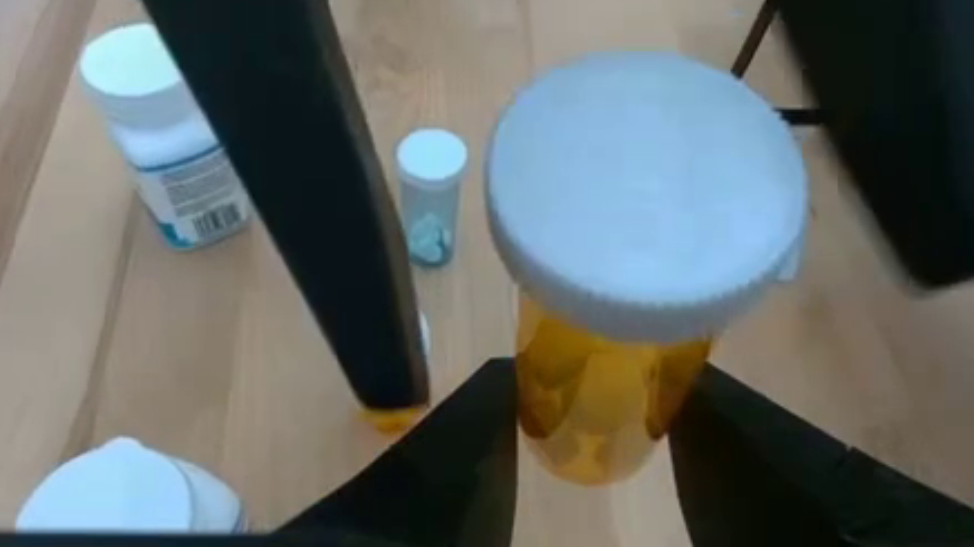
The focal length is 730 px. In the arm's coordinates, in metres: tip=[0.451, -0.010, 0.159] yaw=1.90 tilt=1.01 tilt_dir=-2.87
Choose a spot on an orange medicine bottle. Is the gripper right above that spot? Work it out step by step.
Orange medicine bottle: at (610, 380)
Going straight down, the gripper lands at: (590, 384)
Gap right in the picture ≈ -0.003 m
Gap up in the picture ≈ -0.015 m
Picture right, in the arm's axes = (cos(yaw), sin(yaw)) = (cos(1.90), sin(1.90)) = (-0.323, 0.946)
Picture up, in the arm's axes = (-sin(yaw), cos(yaw)) = (-0.946, -0.323)
Move = gap right × picture right + gap up × picture up = -0.003 × (-0.323, 0.946) + (-0.015) × (-0.946, -0.323) = (0.015, 0.002) m
Goal = tip + move = (0.451, -0.010) + (0.015, 0.002) = (0.466, -0.008) m
Length of the move = √(0.015² + 0.002²) = 0.015 m
Lined up (within 0.02 m)? 0.015 < 0.02, so yes
